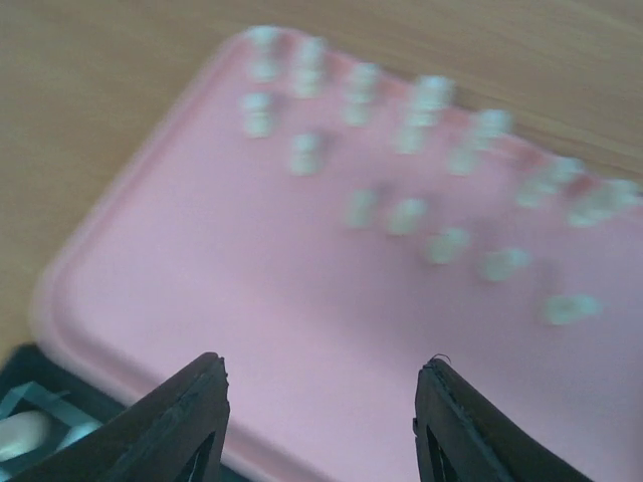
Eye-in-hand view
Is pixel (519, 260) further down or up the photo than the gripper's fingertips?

up

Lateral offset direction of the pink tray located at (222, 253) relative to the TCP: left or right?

left

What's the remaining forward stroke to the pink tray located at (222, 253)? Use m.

0.116 m

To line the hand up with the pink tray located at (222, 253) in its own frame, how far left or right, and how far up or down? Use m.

left by 0.057 m, down by 0.027 m

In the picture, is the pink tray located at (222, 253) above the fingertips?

yes

